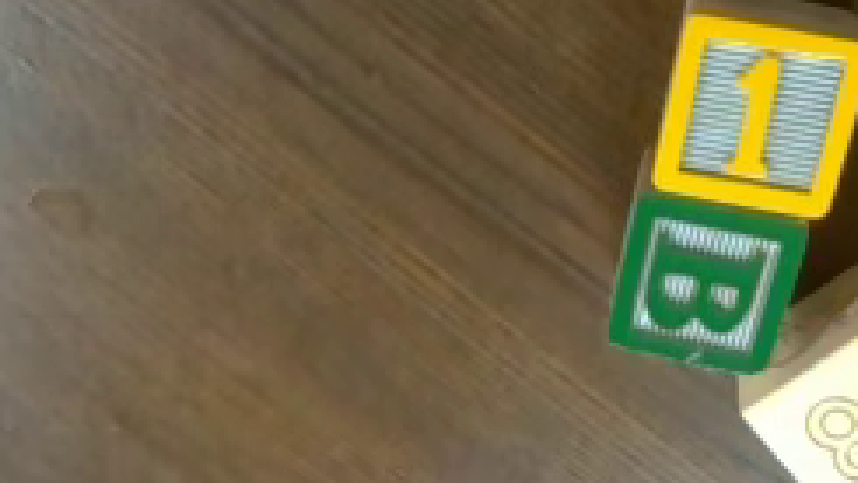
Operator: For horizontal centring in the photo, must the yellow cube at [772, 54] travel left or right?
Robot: left
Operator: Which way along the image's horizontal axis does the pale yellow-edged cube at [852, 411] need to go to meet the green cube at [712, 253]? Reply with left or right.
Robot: left
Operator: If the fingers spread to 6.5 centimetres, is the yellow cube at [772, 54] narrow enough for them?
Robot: Yes
